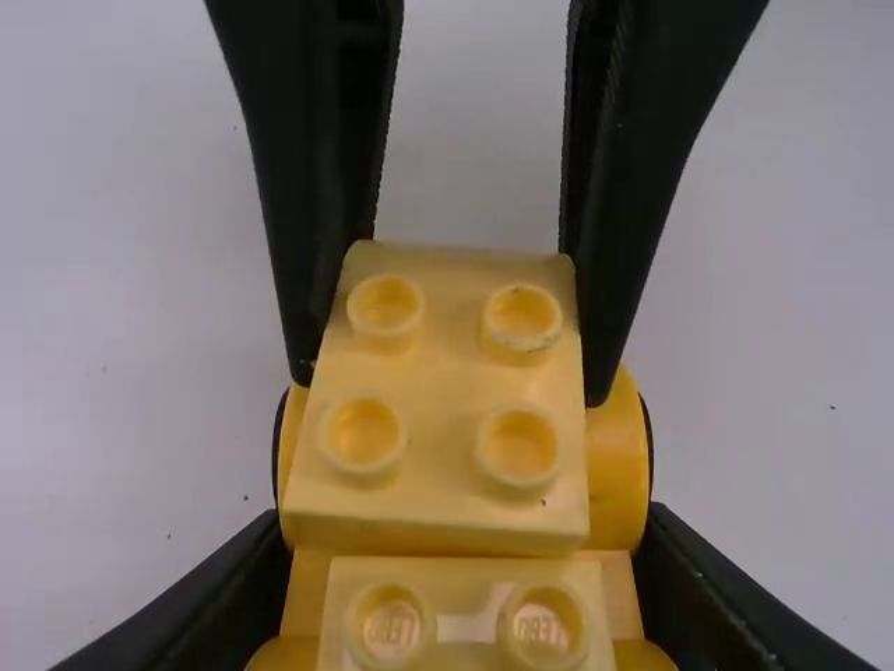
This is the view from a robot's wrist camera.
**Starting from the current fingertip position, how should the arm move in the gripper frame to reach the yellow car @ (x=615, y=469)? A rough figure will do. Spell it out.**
Right two centimetres; up two centimetres; back one centimetre.

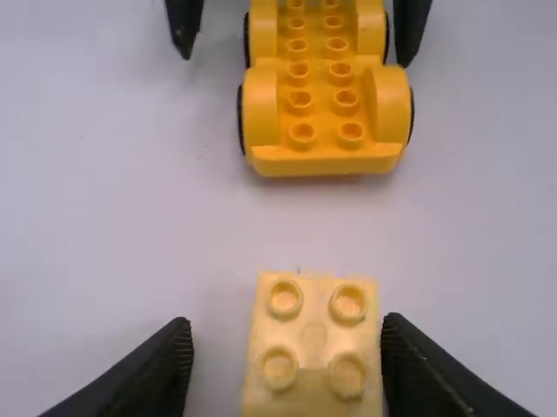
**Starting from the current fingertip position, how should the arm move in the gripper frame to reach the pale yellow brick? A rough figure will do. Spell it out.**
Right one centimetre; up one centimetre; back one centimetre.

